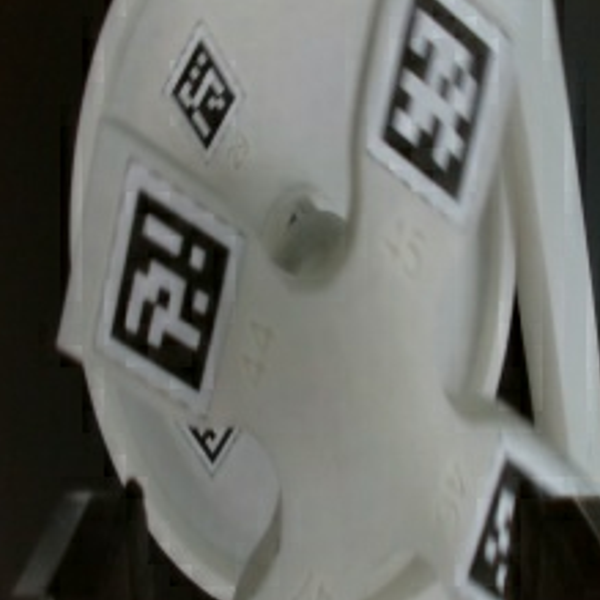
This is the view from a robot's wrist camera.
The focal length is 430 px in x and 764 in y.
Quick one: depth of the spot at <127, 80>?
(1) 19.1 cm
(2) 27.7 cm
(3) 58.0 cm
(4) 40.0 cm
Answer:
1
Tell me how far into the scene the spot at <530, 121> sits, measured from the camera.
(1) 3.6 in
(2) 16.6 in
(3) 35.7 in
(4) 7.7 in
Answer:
4
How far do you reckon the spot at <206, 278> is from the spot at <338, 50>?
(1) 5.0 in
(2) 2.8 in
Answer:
1
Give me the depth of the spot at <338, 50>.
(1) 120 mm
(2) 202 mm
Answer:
2
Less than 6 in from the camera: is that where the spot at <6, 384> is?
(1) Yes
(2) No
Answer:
2
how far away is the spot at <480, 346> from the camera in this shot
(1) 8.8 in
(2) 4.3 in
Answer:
1
